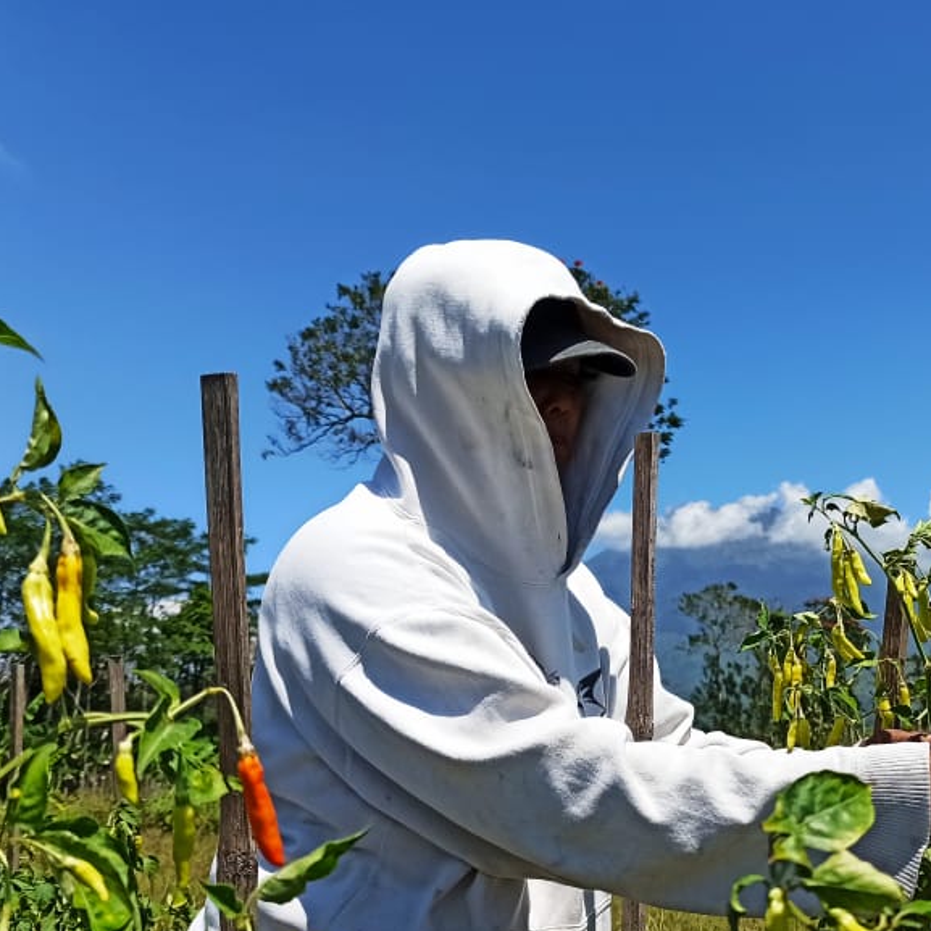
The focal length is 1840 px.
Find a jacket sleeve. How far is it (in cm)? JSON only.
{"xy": [576, 770], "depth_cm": 157.4}
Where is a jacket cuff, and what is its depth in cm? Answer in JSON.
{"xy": [896, 807], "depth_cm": 152.6}
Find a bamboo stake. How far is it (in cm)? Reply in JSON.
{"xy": [633, 909], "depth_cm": 227.4}
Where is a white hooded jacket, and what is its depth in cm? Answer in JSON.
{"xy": [494, 710], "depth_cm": 160.7}
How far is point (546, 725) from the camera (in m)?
1.583
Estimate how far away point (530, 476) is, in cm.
192.6
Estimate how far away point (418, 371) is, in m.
1.949
